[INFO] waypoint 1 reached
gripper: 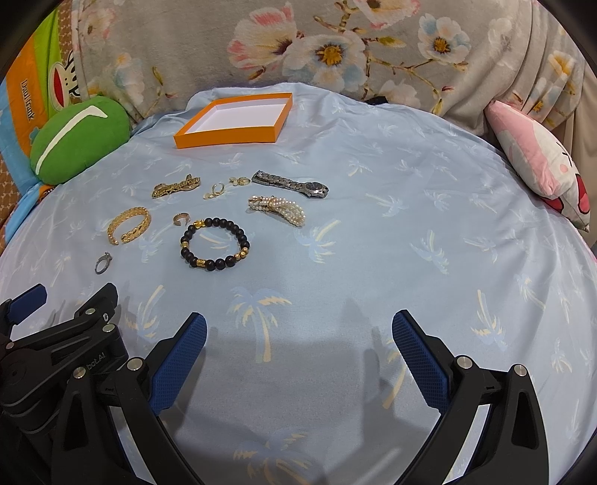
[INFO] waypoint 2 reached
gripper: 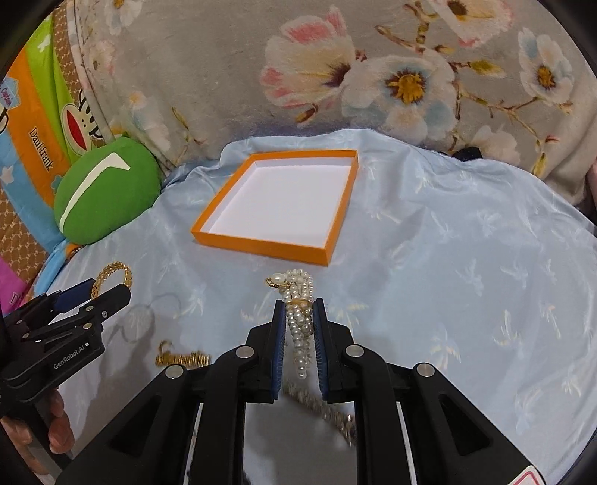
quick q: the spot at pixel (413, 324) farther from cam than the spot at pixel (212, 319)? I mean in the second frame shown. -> No.
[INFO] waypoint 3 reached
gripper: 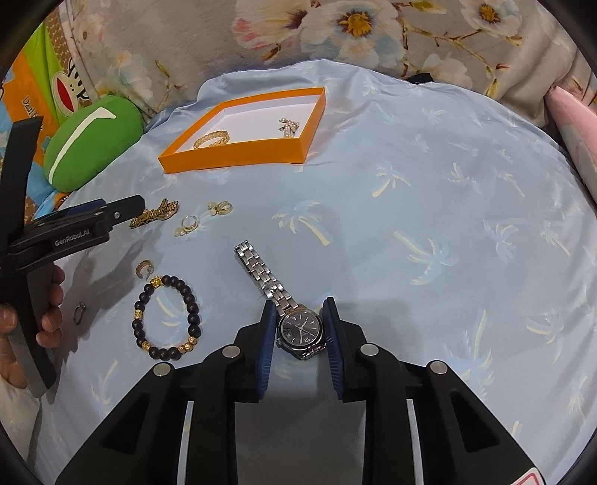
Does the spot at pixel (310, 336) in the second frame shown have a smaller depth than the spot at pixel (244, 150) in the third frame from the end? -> Yes.
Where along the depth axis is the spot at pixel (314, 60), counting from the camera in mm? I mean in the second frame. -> 290
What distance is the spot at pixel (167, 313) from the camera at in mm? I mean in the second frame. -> 239
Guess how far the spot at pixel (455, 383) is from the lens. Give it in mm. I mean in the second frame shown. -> 138
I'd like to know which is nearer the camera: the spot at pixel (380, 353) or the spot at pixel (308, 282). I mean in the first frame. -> spot at pixel (380, 353)
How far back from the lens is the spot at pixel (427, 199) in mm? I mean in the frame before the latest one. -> 289
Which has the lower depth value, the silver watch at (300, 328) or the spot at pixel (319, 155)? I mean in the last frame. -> silver watch at (300, 328)
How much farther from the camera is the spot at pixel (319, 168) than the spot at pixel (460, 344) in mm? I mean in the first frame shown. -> 167
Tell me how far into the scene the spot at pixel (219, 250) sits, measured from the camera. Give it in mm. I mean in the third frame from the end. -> 187
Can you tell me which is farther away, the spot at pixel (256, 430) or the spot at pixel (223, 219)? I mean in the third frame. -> spot at pixel (223, 219)
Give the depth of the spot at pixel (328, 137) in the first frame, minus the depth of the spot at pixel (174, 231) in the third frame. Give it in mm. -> 171
